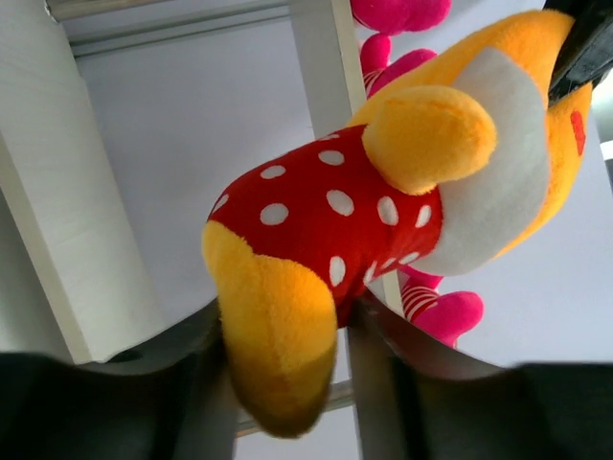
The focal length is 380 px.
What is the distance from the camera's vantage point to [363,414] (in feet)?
0.329

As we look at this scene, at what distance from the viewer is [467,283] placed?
2.471 ft

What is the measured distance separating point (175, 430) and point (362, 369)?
0.181 ft

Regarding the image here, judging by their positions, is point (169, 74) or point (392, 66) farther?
point (169, 74)

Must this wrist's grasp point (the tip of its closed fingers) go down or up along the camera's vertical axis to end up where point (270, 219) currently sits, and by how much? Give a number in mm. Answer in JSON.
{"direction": "up", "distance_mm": 23}

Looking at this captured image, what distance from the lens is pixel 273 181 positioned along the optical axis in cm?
9.9

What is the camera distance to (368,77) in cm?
36.5

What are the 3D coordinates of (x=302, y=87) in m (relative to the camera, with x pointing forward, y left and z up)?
(0.696, 0.008, 0.270)

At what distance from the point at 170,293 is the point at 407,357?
0.653 metres

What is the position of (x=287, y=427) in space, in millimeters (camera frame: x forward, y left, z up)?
(86, 4, -45)

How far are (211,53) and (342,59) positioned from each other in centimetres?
46.9

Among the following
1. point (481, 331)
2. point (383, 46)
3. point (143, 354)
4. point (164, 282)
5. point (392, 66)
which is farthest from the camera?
point (481, 331)

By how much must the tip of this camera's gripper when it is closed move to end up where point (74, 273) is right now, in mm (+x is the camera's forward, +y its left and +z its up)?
(183, 204, -16)

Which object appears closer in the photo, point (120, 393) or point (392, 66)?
point (120, 393)

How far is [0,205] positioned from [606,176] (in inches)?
39.58

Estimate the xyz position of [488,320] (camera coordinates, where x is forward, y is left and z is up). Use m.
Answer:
(0.757, -0.369, -0.177)

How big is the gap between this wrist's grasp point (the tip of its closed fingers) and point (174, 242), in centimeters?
57.0

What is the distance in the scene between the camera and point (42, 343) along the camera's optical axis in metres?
0.335

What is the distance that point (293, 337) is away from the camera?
0.270ft

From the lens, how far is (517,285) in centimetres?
76.2

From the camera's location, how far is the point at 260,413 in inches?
3.40

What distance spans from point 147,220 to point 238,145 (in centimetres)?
21.3

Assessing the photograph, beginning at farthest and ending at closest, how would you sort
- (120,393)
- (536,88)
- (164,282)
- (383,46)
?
(164,282), (383,46), (536,88), (120,393)

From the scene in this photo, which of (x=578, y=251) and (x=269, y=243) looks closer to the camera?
(x=269, y=243)

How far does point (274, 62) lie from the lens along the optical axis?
69.2cm

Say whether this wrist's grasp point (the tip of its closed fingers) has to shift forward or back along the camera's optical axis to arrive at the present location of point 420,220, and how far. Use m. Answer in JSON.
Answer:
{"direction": "back", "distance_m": 0.036}

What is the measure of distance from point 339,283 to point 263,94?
0.660 m
